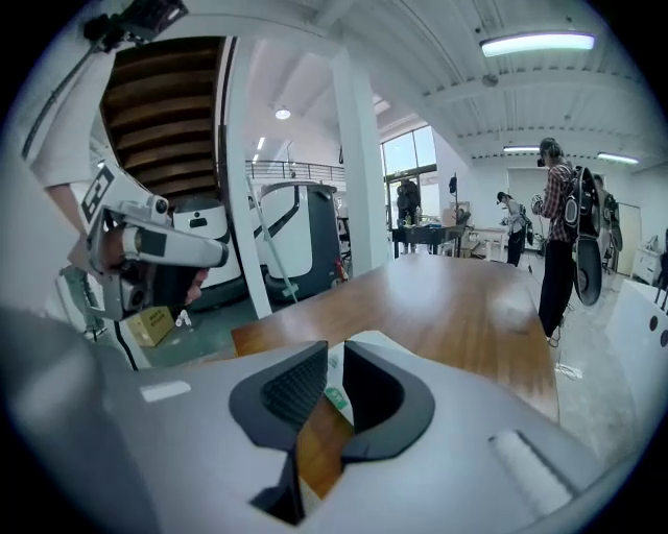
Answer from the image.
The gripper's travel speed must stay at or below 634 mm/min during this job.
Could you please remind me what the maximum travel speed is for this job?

The maximum travel speed is 634 mm/min.

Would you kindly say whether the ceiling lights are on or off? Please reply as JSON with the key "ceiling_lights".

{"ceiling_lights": "on"}

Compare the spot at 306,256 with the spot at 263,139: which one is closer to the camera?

The spot at 306,256.

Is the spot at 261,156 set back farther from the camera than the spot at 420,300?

Yes.

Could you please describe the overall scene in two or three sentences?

A gripper with dark jaws reaches over a brown wooden table towards a white item with green markings. Another handheld device is held up at the left, with large white and dark machines behind it. The bright, white-walled room also has several people standing in the background.

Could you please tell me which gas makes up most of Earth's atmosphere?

Nitrogen

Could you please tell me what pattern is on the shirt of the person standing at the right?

Plaid (checkered)

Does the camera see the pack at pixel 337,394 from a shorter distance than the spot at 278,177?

Yes.

